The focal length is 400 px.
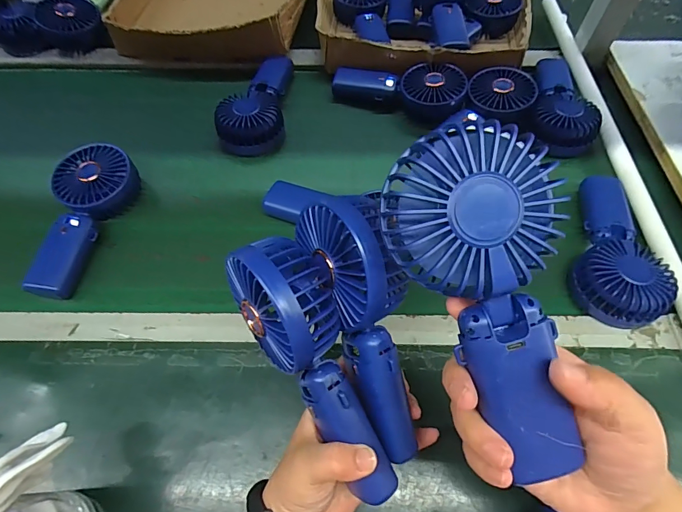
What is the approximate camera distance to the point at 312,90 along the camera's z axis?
0.590 meters

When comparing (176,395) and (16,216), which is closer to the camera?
(176,395)

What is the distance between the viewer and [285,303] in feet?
0.736

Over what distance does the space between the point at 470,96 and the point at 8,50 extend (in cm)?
70.8

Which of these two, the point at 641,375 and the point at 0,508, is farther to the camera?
the point at 641,375

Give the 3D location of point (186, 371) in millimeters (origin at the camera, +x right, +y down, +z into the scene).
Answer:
(-147, 109, 374)

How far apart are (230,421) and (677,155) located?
1.907ft

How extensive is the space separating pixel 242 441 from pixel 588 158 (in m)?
0.529

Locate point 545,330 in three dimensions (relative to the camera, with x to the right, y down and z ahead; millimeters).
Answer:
(102, 37, 197)

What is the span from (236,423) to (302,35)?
0.558 meters

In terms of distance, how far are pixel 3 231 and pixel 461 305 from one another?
1480mm

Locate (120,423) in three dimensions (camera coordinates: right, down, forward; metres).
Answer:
(-0.195, 0.148, 0.349)

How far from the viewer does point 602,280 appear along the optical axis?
1.264ft

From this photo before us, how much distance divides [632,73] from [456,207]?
0.568 metres

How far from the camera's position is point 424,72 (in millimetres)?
539

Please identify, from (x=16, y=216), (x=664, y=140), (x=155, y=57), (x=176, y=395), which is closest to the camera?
(x=176, y=395)

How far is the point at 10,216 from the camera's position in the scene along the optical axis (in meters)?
1.201

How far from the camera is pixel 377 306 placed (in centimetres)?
23.9

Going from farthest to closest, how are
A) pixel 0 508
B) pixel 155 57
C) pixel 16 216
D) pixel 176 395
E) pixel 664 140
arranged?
pixel 16 216 > pixel 155 57 > pixel 664 140 > pixel 176 395 > pixel 0 508

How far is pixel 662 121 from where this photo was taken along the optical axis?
503mm

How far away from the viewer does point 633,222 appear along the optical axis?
43.8 cm

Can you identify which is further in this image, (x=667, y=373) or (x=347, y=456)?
(x=667, y=373)

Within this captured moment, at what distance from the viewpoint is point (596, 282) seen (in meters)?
0.388
